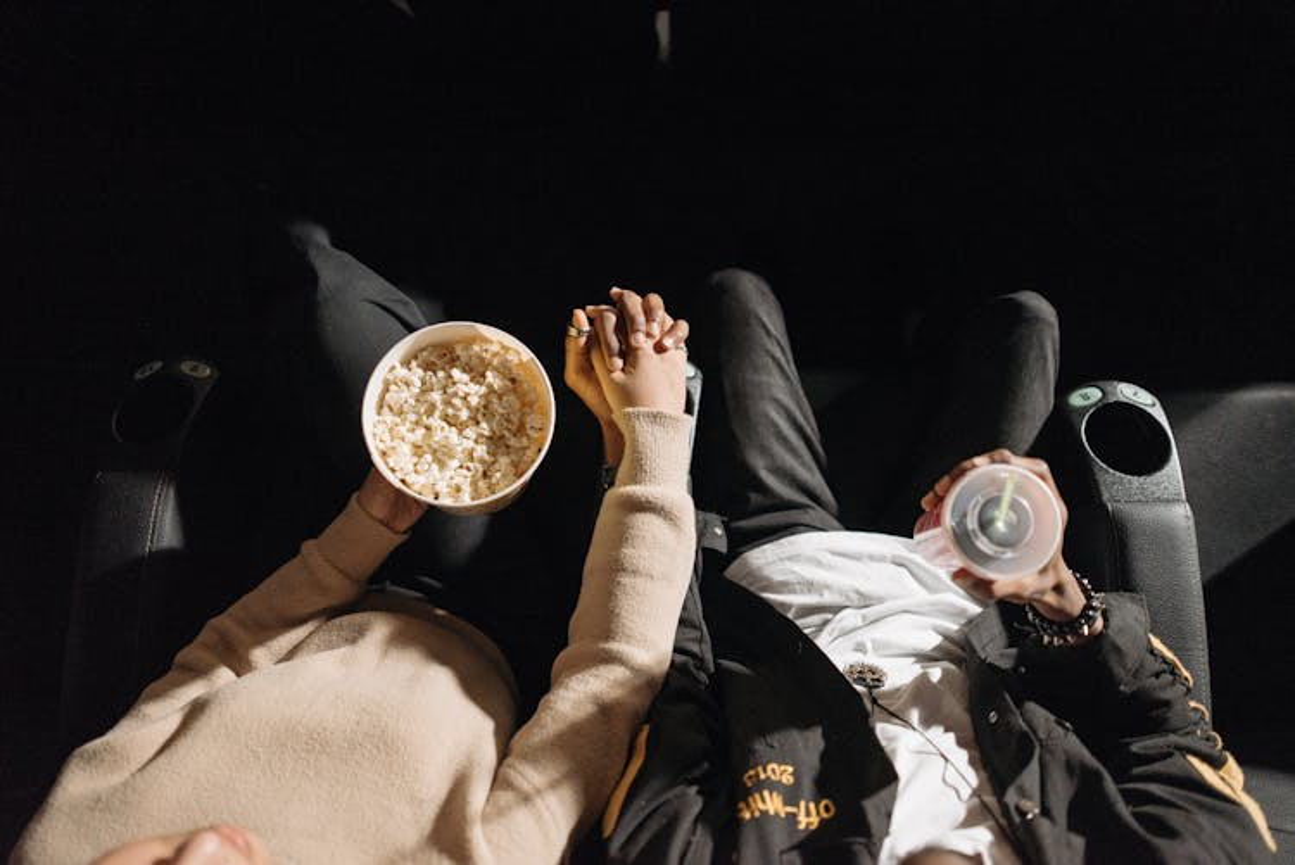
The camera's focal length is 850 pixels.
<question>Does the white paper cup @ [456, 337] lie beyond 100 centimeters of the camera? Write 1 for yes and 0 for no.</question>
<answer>0</answer>
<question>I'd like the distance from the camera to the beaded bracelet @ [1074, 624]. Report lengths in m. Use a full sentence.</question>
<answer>The distance between the lens and the beaded bracelet @ [1074, 624] is 0.762 meters.</answer>
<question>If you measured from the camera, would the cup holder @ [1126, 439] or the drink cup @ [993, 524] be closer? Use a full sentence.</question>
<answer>Of the cup holder @ [1126, 439] and the drink cup @ [993, 524], the shallower in depth is the drink cup.</answer>
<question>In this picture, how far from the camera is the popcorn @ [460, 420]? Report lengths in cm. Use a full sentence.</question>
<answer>From where the picture was taken, the popcorn @ [460, 420] is about 79.4 centimeters away.</answer>
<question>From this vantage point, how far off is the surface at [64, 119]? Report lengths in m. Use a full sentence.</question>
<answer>From the viewpoint of this photo, the surface at [64, 119] is 1.331 meters away.</answer>
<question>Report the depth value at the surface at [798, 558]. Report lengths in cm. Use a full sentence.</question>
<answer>The camera sees the surface at [798, 558] at a depth of 91.6 centimeters.</answer>
